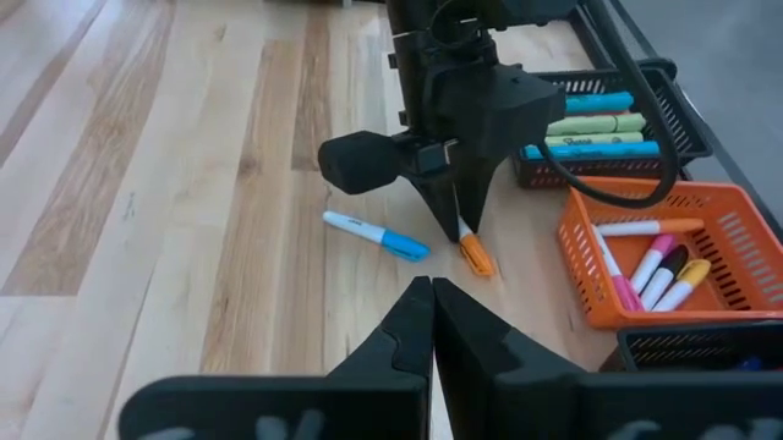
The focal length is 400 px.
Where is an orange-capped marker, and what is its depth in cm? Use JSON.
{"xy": [480, 260], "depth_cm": 30.9}
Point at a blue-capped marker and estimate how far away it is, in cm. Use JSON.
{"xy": [400, 245], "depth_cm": 30.6}
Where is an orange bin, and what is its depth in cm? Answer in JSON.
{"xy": [738, 295], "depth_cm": 31.1}
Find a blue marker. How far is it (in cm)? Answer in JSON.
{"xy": [609, 102], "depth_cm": 39.4}
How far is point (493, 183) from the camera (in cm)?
36.3
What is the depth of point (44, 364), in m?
0.237
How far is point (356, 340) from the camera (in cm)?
26.9
